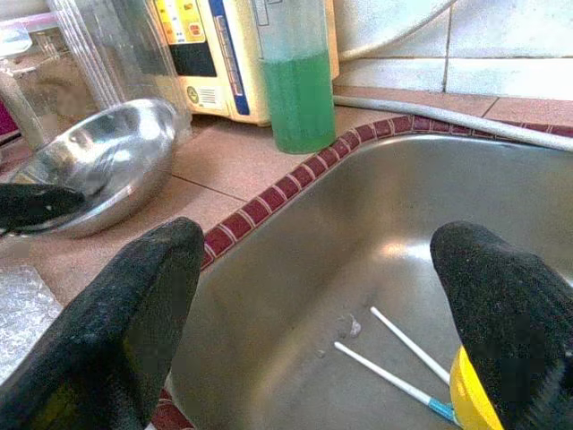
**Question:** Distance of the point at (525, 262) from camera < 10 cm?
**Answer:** yes

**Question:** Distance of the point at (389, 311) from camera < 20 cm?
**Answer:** no

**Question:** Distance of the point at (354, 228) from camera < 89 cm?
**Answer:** yes

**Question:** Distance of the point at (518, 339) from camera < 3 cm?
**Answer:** no

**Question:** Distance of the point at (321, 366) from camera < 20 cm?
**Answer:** no

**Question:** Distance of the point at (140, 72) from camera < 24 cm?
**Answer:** no

